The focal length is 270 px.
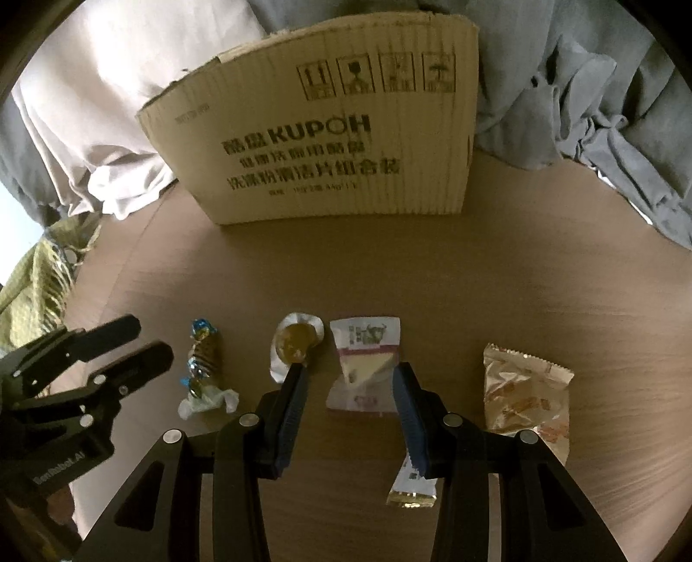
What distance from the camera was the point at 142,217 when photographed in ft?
1.034

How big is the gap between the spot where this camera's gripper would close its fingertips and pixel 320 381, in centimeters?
3.5

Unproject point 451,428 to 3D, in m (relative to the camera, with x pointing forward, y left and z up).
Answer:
(0.069, -0.031, -0.040)

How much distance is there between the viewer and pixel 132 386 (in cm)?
9.2

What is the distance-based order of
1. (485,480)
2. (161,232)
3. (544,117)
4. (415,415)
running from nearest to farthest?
(485,480)
(415,415)
(544,117)
(161,232)

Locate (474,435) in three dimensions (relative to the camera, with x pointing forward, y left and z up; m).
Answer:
(0.065, -0.037, -0.041)

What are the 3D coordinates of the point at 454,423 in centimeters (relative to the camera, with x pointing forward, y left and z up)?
(7.1, -3.2, -3.9)

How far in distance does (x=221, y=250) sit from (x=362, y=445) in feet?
0.667

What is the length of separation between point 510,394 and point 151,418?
0.843 ft

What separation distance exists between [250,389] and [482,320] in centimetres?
15.6

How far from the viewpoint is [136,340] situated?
0.661ft

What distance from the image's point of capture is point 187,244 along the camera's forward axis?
0.804 feet

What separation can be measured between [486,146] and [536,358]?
21.7cm

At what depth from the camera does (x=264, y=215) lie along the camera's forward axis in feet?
0.731

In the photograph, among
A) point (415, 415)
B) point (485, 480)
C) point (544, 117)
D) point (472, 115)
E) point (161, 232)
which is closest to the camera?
point (485, 480)

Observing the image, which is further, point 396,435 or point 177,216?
point 177,216

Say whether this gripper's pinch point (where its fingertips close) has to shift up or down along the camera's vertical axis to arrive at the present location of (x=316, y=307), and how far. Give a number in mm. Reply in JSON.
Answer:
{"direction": "up", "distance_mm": 29}

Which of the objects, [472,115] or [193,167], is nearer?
[472,115]

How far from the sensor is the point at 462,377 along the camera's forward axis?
14.0cm

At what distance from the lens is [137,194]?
1.119ft

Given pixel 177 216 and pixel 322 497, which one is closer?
pixel 322 497

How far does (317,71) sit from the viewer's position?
0.329 feet

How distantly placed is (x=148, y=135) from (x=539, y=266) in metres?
0.311

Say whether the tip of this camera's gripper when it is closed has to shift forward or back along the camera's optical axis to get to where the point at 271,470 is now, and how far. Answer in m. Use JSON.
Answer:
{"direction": "back", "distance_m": 0.071}

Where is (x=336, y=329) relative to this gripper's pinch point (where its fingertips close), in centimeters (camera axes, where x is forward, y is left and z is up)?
(3.3, 0.9, 1.7)

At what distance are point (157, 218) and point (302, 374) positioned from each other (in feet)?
1.154

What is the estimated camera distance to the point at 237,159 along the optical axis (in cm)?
16.1
